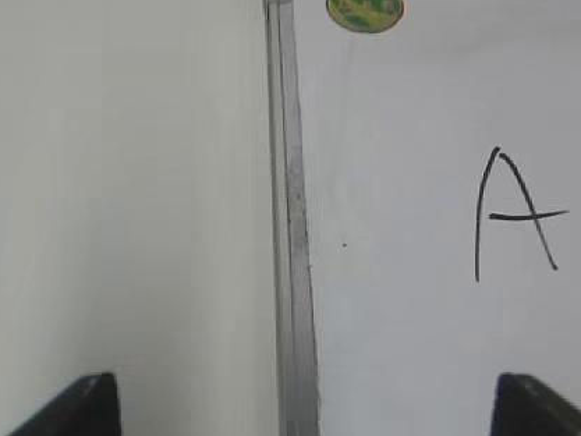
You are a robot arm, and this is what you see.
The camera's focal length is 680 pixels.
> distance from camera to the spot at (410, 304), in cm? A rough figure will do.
37
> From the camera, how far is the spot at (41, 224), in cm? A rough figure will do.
38
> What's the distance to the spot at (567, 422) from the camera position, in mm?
99
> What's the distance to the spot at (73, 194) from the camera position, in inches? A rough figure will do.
16
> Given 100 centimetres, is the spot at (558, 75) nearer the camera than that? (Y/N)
Y
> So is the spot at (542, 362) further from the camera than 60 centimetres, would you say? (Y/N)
N
